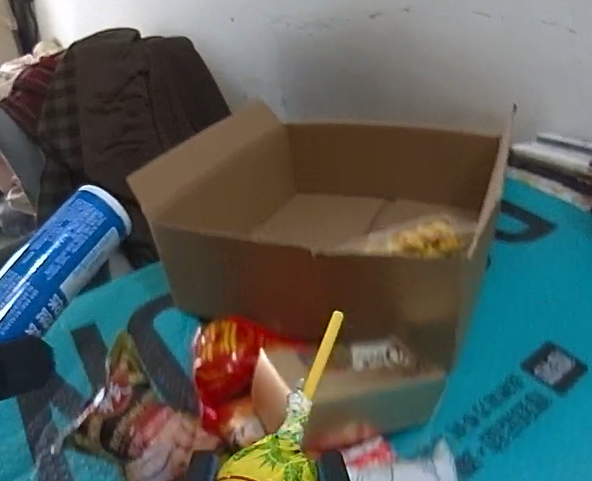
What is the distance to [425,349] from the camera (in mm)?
298

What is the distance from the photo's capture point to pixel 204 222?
422mm

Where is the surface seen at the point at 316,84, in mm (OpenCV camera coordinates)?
(44, -318, 949)

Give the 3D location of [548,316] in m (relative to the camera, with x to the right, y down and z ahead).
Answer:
(0.194, 0.050, 0.332)

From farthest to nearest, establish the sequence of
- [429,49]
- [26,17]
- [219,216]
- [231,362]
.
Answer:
[26,17] > [429,49] > [219,216] > [231,362]

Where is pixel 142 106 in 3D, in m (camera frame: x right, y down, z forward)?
(-0.285, -0.265, 0.874)

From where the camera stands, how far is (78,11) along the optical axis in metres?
1.80

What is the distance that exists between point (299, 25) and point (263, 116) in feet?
1.64

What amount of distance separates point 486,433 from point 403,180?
303mm

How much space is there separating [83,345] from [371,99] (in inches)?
26.41

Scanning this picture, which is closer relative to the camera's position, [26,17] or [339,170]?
[339,170]

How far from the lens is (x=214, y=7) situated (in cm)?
108.8

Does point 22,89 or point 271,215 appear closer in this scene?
point 271,215

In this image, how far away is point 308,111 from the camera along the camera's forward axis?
1006mm

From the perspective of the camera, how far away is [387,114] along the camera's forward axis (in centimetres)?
83.8

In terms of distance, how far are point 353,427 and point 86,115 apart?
0.77 m

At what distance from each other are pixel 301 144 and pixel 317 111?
0.48m

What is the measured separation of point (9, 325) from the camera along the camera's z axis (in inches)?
5.61

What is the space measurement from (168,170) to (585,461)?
36.8cm

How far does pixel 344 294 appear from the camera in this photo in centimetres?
29.8

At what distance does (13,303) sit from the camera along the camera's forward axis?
0.476ft

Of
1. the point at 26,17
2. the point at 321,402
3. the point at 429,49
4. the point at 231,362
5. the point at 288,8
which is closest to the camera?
the point at 321,402

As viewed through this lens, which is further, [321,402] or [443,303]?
[443,303]
